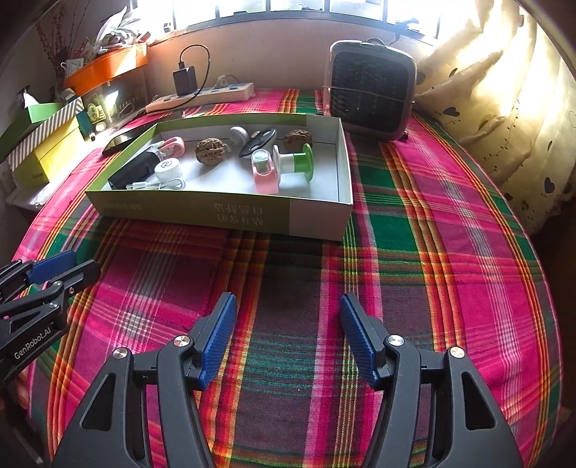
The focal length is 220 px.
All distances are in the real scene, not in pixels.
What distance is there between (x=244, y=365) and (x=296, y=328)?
36 mm

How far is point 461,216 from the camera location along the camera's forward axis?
6.83 inches

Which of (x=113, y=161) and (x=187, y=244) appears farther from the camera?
(x=113, y=161)

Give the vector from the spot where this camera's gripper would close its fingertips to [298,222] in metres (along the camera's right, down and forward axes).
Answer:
(0.007, -0.049, 0.012)

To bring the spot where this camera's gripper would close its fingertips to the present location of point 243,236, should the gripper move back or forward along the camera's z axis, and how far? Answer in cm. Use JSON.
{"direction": "forward", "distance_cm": 2.7}

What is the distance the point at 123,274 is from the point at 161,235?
4.6cm

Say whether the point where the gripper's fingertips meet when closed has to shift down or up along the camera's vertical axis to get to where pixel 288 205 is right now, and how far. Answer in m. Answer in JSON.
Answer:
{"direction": "up", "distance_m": 0.058}

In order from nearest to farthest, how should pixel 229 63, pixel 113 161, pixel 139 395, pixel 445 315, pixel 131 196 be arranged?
pixel 139 395
pixel 445 315
pixel 131 196
pixel 113 161
pixel 229 63

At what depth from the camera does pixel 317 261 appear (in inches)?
5.65

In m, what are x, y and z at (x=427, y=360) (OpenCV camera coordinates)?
(0.055, 0.046, 0.064)

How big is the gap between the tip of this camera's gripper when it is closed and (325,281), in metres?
0.03

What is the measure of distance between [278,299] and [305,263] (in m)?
0.03

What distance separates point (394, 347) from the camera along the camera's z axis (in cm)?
7.0

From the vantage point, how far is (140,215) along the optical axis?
0.529ft

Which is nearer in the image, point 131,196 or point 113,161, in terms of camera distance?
point 131,196

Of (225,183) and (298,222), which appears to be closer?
(298,222)

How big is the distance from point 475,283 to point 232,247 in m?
0.19

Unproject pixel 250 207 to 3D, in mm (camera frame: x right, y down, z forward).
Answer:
(-22, -21, 136)

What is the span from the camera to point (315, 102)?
368 millimetres

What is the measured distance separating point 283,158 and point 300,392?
16.9 centimetres

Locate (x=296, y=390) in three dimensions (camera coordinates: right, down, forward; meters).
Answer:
(0.005, 0.076, 0.095)

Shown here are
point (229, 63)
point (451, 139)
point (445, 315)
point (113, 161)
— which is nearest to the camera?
point (445, 315)

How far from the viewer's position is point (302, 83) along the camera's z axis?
1.467 feet

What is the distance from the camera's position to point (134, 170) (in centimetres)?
18.1

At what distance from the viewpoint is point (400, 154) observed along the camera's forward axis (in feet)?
0.78

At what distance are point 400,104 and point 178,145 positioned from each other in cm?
26.9

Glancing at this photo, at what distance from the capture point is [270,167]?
0.560 ft
